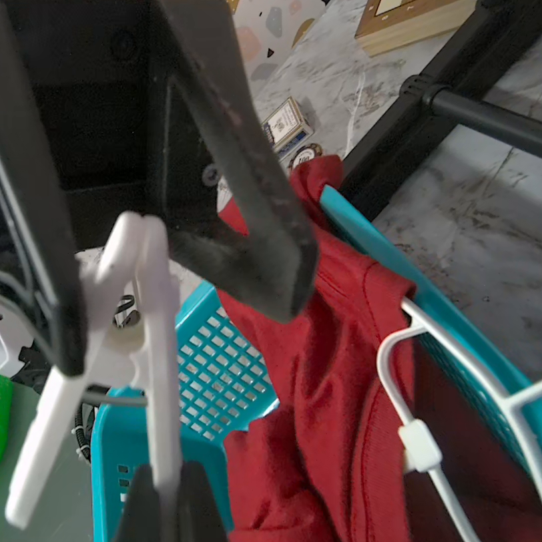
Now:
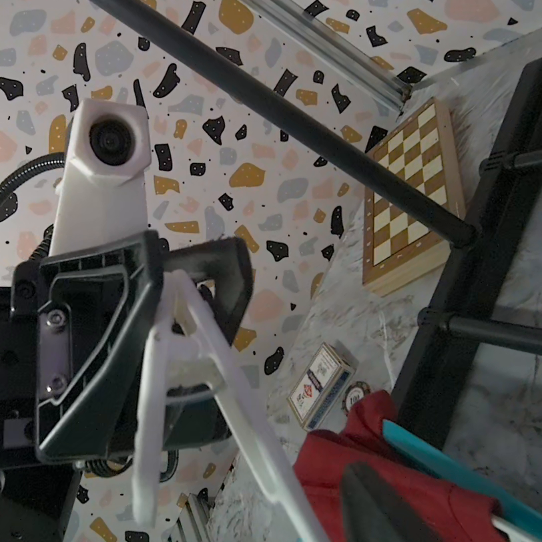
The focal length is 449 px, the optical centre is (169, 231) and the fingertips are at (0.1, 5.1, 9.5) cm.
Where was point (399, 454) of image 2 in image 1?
[329, 221]
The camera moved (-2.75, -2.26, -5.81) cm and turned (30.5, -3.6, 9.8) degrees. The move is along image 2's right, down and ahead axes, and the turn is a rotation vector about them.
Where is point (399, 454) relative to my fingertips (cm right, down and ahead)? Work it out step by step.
Same point in image 1: (329, 221)
Lens distortion: small
Corrected for the turn = (329, 221) rotated by (-30.5, 3.6, -9.8) degrees = (403, 447)
Parallax in y = 447 − 454 = -7 px, too small to triangulate
Depth ≈ 29.9 cm
Right of the camera ≈ 15.3 cm
Down from the camera ≈ 13.9 cm
Offset = (right, down, depth) − fingertips = (15.3, 13.9, 29.9) − (0.1, 5.1, 9.5) = (15.2, 8.8, 20.4) cm
Between the fingers? no
